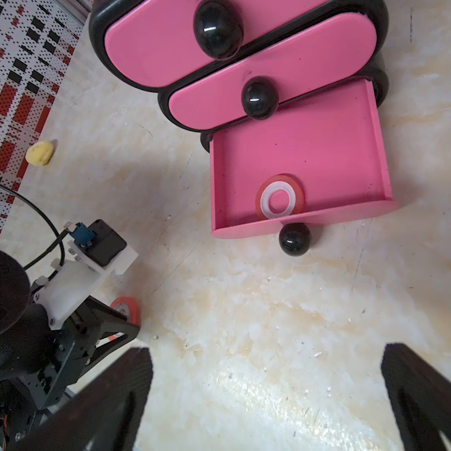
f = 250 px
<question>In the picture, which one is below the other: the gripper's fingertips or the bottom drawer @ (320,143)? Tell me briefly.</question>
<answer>The gripper's fingertips appear below the bottom drawer @ (320,143) in the picture.</answer>
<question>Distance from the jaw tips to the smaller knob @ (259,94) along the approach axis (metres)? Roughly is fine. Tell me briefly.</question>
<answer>0.16 m from the fingertips.</answer>
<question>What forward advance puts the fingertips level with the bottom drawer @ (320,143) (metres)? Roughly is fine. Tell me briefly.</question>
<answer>Something like 0.22 m.</answer>
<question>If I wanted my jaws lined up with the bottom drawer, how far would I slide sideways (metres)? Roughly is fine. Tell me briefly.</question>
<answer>0.06 m right, approximately.</answer>
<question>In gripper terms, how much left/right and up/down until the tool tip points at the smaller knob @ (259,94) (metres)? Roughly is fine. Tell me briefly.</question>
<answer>0.00 m left and 0.08 m up, then it's aligned.</answer>
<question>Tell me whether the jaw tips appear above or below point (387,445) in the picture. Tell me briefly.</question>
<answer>The jaw tips appear above point (387,445) in the picture.</answer>
